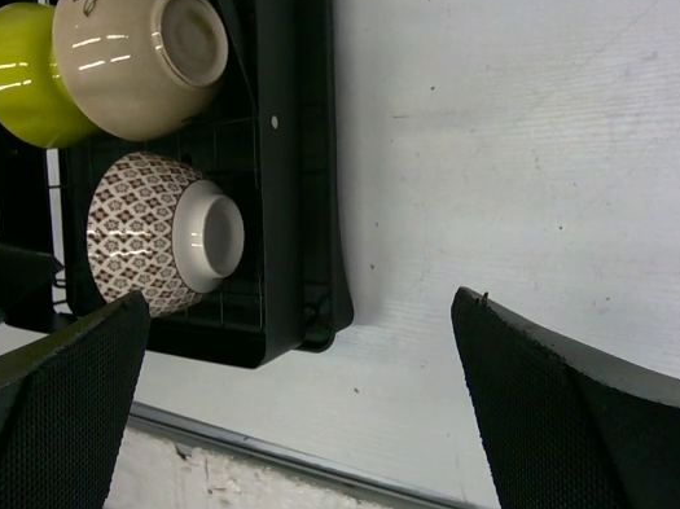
Suppose the left side of the image were blacked out. Would the lime-yellow bowl at (17,74) be hidden? yes
If the image were cropped to keep only x < width / 2, would the patterned bowl at (163,236) be cut out? no
